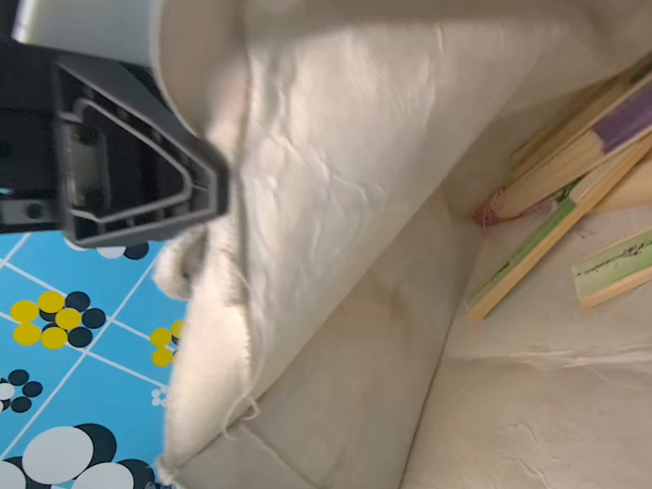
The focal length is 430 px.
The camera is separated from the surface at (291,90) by 11.9 cm.
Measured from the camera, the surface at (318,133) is 12.1 cm away.
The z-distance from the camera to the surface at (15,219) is 17.8 cm.
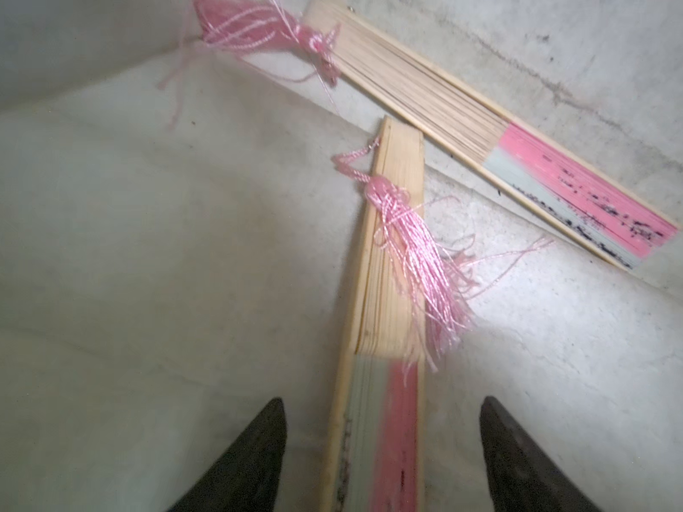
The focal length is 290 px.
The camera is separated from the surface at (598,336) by 13.4 cm.
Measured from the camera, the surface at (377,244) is 13.6 cm away.
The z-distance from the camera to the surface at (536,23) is 17.6 cm.
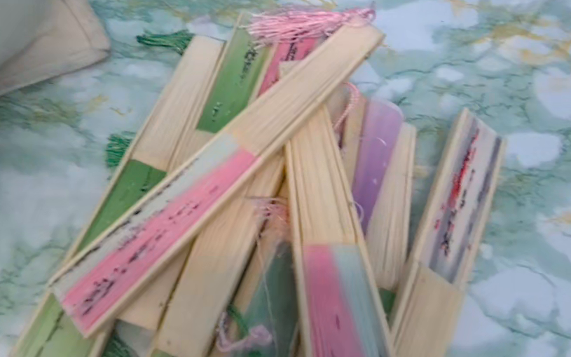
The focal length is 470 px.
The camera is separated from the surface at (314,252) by 22.1 cm.
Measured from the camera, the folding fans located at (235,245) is 22.6 cm away.
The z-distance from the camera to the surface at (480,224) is 28.8 cm.
